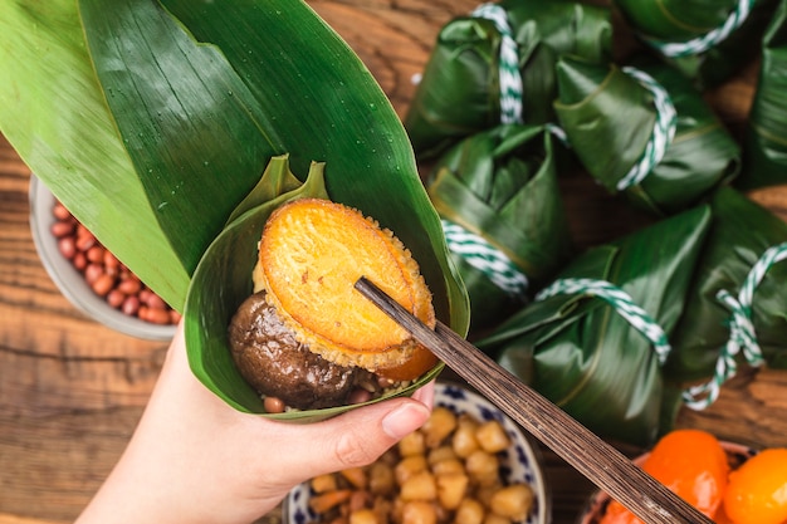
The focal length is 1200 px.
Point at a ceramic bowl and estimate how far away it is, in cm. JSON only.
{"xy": [76, 278], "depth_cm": 54.6}
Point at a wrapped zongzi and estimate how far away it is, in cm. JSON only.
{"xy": [607, 331], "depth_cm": 50.5}
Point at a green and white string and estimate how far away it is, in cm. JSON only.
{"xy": [619, 307], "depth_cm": 50.6}
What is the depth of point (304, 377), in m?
0.41
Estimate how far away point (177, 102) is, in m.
0.40
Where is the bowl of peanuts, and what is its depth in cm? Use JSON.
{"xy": [94, 273], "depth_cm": 54.9}
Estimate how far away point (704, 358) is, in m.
0.52
